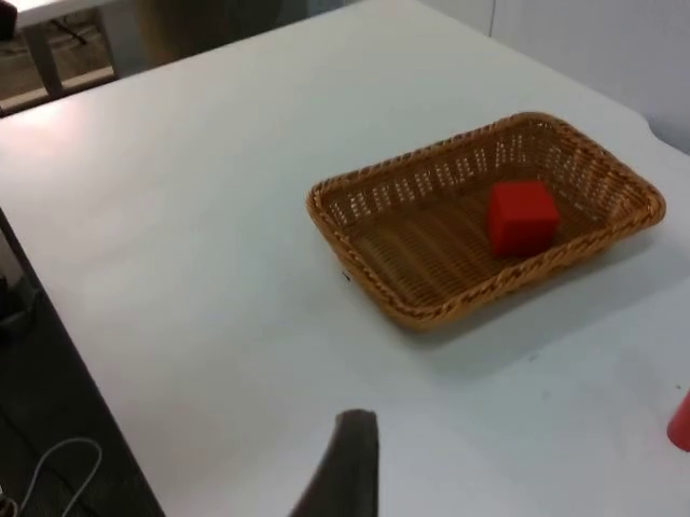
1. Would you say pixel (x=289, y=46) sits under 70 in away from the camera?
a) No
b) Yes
b
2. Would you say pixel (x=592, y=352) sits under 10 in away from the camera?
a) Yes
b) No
b
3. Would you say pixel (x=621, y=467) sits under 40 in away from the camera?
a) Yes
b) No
a
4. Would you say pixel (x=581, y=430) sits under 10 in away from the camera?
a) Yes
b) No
b
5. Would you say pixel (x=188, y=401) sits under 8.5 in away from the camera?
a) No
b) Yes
a
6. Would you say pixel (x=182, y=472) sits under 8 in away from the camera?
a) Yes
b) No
b
